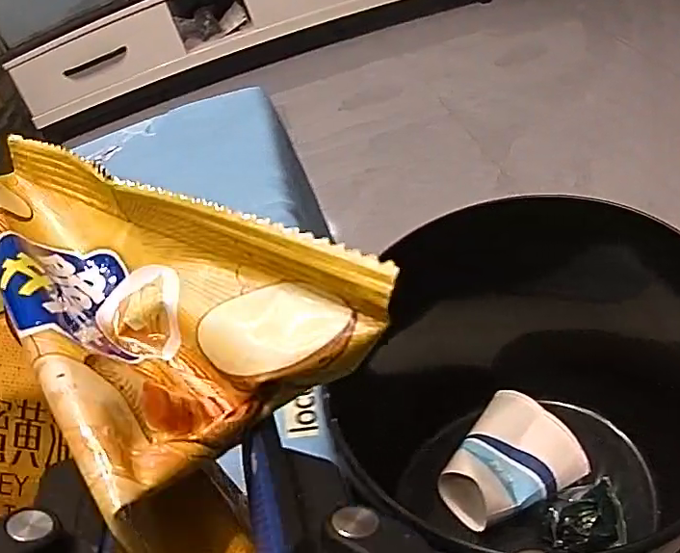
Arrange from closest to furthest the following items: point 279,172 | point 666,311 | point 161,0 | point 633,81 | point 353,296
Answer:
point 353,296, point 666,311, point 279,172, point 633,81, point 161,0

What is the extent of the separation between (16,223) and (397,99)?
1423mm

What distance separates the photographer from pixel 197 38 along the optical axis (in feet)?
5.89

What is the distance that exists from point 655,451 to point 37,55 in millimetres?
1956

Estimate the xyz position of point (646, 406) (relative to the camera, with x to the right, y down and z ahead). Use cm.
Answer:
(21.2, 8.5, 35.8)

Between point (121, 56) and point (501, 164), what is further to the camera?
point (121, 56)

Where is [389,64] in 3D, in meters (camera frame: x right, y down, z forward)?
(0.163, -0.606, 1.647)

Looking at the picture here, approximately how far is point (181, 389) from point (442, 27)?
190.7 cm

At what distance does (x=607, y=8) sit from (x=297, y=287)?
1.97 metres

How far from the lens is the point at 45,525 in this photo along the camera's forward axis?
0.07 meters

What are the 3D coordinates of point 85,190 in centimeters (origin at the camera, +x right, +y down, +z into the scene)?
(-5.6, -1.9, 12.2)

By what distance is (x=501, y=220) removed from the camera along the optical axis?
0.35 m

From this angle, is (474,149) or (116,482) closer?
(116,482)

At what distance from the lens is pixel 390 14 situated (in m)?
1.87

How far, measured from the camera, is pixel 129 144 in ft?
1.90

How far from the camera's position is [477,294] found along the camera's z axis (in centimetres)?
36.7

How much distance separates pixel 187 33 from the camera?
1.78 metres

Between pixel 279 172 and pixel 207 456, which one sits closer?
pixel 207 456

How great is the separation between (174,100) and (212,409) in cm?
194.6

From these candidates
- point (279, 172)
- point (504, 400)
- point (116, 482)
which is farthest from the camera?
point (279, 172)

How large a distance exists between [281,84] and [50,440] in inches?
69.05

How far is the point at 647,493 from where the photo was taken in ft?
1.16

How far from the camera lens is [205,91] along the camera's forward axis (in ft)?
6.07
